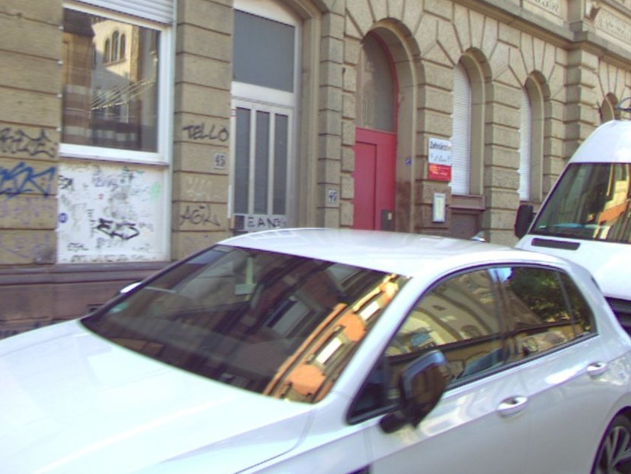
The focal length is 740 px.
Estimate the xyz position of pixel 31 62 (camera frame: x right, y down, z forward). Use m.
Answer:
(-2.23, -1.33, 5.53)

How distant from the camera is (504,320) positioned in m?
4.53

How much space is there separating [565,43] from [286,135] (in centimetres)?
720

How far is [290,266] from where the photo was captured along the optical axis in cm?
327

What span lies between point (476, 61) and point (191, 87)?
19.8 ft

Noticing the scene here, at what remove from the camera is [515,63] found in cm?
1227

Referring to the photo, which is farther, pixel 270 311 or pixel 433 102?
pixel 433 102

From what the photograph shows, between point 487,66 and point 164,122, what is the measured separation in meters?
6.36

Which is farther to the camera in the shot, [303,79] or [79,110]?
[303,79]

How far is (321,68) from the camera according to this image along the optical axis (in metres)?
8.61

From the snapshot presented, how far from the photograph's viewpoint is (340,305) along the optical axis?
163 inches

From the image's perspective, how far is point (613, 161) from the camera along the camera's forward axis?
766 centimetres

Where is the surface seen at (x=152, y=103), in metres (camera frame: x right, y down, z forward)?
(-1.59, -1.26, 7.12)

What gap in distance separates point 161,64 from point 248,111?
1.32 metres

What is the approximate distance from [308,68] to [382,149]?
197 cm

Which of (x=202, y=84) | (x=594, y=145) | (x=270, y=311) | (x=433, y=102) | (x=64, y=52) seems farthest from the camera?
(x=433, y=102)

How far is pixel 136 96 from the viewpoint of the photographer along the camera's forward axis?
707 cm

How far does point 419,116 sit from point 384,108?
1.69ft

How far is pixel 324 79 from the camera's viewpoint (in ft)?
28.3

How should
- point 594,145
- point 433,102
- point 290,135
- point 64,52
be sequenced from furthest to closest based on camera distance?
point 433,102
point 290,135
point 594,145
point 64,52

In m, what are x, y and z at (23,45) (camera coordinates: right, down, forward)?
(-2.26, -1.44, 5.46)

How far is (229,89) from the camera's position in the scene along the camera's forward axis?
729cm

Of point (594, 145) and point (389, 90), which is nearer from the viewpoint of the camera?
point (594, 145)
